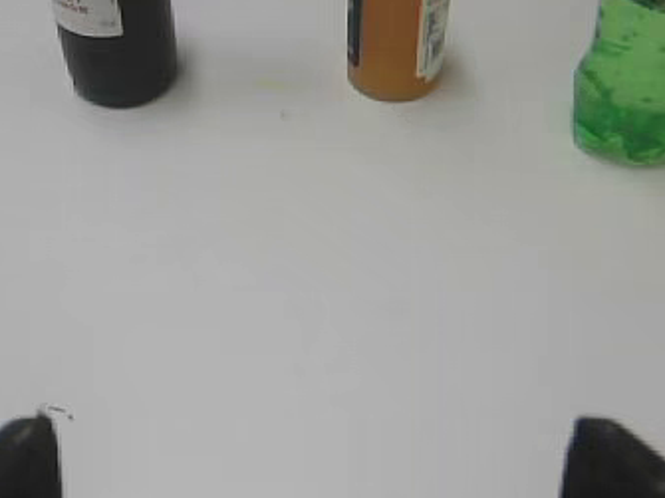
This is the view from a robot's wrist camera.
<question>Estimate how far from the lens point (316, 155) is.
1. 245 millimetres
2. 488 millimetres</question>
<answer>2</answer>
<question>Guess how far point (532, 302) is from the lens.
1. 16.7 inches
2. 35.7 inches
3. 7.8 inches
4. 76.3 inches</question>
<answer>1</answer>
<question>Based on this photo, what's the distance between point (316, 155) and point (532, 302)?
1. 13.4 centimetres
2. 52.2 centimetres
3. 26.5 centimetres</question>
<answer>1</answer>
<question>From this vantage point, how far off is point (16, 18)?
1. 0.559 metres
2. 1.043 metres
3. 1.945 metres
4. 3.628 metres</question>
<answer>1</answer>
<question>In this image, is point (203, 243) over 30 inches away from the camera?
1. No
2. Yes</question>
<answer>1</answer>
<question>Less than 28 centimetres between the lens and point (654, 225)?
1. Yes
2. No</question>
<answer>2</answer>
